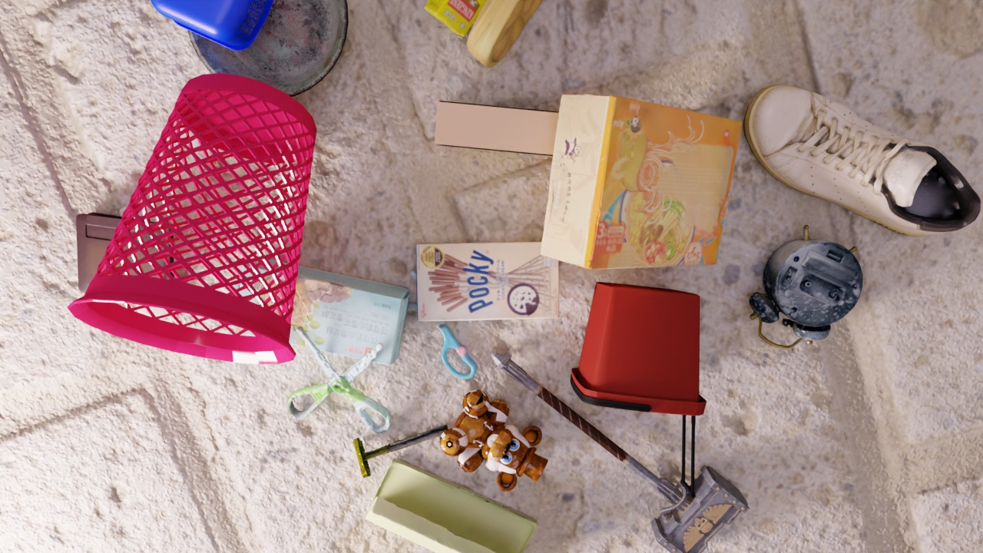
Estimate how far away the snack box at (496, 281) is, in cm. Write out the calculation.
Edge pixels: (417, 282), (558, 280)
True span across the line of sight ≈ 15.0 cm
Span in pixels = √((558 - 417)² + (282 - 280)²) = 141 px
Focal length ≈ 700 px
Depth = focal length × true span / span in pixels = 700 × 15.0 / 141 = 74.5 cm
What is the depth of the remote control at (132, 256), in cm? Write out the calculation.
Edge pixels: (142, 208), (147, 315)
True span across the line of sight ≈ 11.5 cm
Span in pixels = √((147 - 142)² + (315 - 208)²) = 107 px
Depth = focal length × true span / span in pixels = 700 × 11.5 / 107 = 75.2 cm
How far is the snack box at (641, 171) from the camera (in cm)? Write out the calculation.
Edge pixels: (549, 181), (731, 181)
True span across the line of sight ≈ 17.0 cm
Span in pixels = 731 - 549 = 182 px
Depth = focal length × true span / span in pixels = 700 × 17.0 / 182 = 65.4 cm
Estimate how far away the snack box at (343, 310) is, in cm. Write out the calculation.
Edge pixels: (293, 302), (404, 326)
True span across the line of sight ≈ 11.9 cm
Span in pixels = √((404 - 293)² + (326 - 302)²) = 114 px
Depth = focal length × true span / span in pixels = 700 × 11.9 / 114 = 73.1 cm
